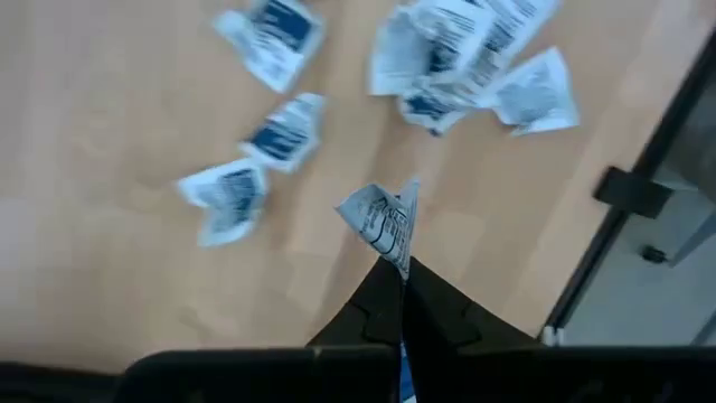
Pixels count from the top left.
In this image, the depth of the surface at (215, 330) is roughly 0.250 metres.
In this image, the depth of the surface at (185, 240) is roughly 0.223 metres.
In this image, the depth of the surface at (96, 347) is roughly 0.243 metres.
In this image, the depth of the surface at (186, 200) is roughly 0.214 metres.
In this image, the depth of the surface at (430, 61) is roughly 0.195 metres.
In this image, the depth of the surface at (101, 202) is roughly 0.208 metres.
